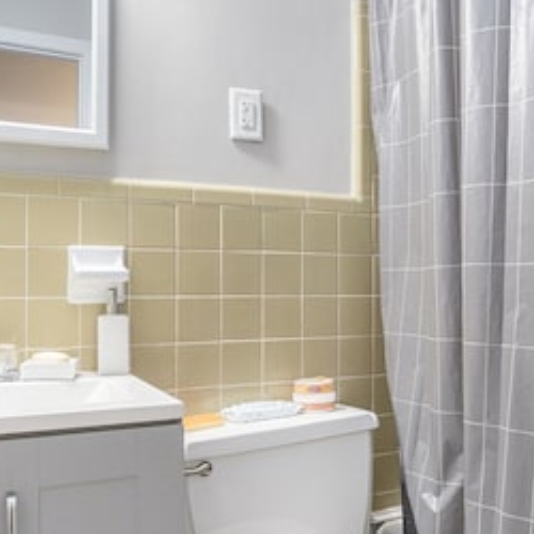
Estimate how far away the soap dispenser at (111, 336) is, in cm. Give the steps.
Edges: (114, 287), (113, 375)
True span ≈ 20.0 cm
Span in the image = √((114 − 113)² + (375 − 287)²) = 88 px
Focal length ≈ 620 px
Depth = focal length × true span ÷ span in the image = 620 × 20.0 ÷ 88 = 140.9 cm
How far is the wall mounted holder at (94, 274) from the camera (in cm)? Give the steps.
Edges: (66, 274), (130, 274)
True span ≈ 14.3 cm
Span in the image = 130 − 66 = 64 px
Depth = focal length × true span ÷ span in the image = 620 × 14.3 ÷ 64 = 138.5 cm
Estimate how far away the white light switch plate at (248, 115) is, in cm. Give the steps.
Edges: (246, 88), (246, 141)
True span ≈ 13.7 cm
Span in the image = 141 − 88 = 53 px
Depth = focal length × true span ÷ span in the image = 620 × 13.7 ÷ 53 = 160.3 cm
